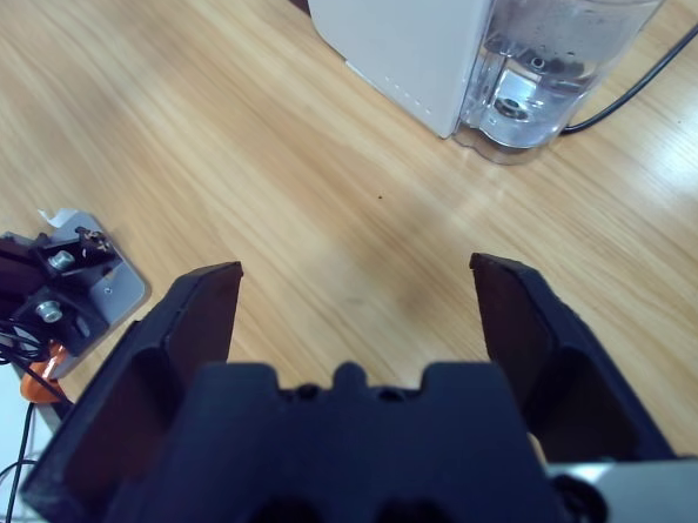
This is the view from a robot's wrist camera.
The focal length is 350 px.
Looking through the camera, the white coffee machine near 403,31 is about 25.1 cm away.
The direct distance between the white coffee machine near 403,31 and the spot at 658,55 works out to 24.7 cm.
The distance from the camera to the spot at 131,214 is 32.0 cm.
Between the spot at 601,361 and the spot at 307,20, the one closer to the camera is the spot at 601,361.
